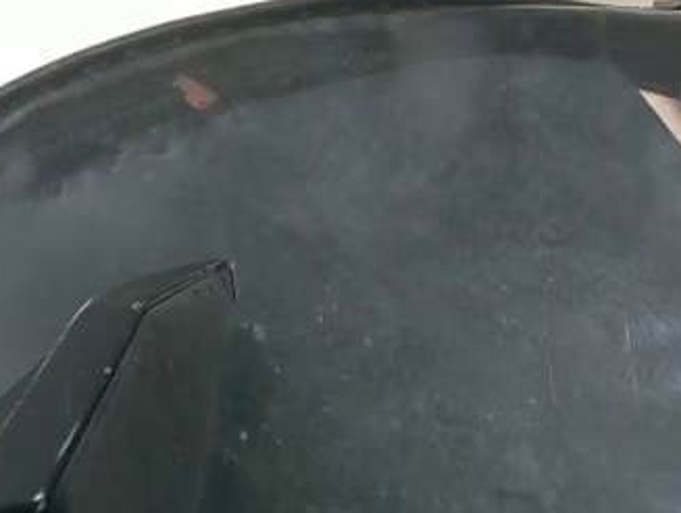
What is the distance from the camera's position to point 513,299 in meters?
0.11

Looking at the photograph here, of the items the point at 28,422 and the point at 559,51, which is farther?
the point at 559,51

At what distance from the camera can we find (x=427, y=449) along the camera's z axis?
9.9cm

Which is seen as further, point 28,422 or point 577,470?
point 577,470

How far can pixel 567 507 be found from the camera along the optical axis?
9.3cm

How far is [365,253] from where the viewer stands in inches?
4.50

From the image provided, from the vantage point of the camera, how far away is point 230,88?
0.429 ft

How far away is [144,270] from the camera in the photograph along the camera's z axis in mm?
119

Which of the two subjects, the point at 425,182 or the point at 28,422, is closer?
the point at 28,422

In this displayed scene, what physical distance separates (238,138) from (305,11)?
0.03 meters

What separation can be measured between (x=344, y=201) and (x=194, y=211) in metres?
0.02

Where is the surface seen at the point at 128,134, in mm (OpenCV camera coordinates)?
(-32, -19, 130)

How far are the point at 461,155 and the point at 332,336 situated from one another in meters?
0.03

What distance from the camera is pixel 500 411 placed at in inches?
3.94

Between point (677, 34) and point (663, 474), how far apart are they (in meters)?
0.07

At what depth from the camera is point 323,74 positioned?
0.13m

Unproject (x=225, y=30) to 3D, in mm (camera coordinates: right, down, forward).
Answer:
(-18, -37, 135)

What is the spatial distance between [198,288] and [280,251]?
0.90 inches

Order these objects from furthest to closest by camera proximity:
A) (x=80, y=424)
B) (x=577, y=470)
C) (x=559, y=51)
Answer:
(x=559, y=51) → (x=577, y=470) → (x=80, y=424)

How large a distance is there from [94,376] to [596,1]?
13.3 cm

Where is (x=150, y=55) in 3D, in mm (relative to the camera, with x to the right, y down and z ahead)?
(-30, -32, 135)

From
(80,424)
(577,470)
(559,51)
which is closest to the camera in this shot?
(80,424)

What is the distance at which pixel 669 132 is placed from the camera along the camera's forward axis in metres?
0.12
